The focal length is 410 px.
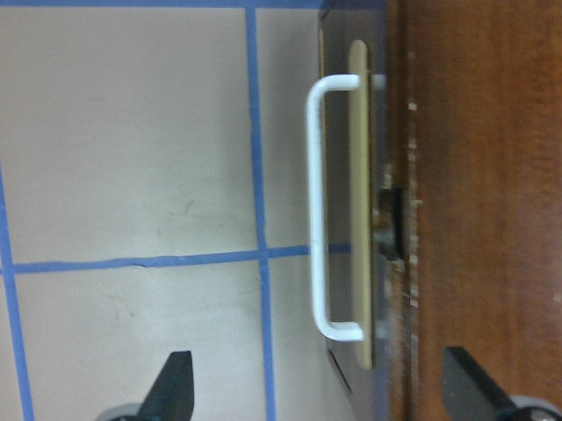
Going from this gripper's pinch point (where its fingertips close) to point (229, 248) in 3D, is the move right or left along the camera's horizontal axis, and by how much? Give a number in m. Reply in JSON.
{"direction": "left", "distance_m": 0.067}

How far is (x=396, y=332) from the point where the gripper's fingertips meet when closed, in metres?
0.078

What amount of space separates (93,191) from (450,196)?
0.321m

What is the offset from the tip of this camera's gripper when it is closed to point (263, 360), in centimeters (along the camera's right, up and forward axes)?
(-3.3, -10.0, 27.0)

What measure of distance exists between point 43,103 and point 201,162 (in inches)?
5.95

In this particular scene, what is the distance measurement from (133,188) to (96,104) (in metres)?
0.083

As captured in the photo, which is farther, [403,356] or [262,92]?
[262,92]

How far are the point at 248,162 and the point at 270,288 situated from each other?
0.131 meters

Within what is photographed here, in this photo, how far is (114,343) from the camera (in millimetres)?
407

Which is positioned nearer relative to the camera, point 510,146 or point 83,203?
point 510,146

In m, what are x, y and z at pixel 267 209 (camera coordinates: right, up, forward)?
(-0.016, 0.003, 0.410)

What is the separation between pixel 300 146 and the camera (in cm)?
40.6

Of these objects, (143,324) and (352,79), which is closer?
(352,79)

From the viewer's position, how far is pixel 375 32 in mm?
226

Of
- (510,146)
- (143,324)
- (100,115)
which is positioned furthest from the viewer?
(143,324)

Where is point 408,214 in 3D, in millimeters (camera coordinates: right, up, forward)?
(63, -1, 206)

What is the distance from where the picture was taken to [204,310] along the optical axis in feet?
1.361

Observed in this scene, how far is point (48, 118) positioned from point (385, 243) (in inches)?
12.92

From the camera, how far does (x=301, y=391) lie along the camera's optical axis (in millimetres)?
439

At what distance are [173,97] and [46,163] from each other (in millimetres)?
133

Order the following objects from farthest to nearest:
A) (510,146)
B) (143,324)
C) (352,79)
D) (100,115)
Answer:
(143,324)
(100,115)
(352,79)
(510,146)

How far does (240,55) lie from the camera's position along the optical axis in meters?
0.388

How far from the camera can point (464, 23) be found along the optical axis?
197 mm

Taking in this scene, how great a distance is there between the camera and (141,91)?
0.381 meters

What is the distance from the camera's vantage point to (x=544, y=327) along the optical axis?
220 mm

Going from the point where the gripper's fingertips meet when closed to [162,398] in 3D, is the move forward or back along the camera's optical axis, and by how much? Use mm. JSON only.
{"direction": "back", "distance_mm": 47}

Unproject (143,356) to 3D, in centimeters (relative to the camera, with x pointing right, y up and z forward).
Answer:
(-14.2, -14.7, 41.3)
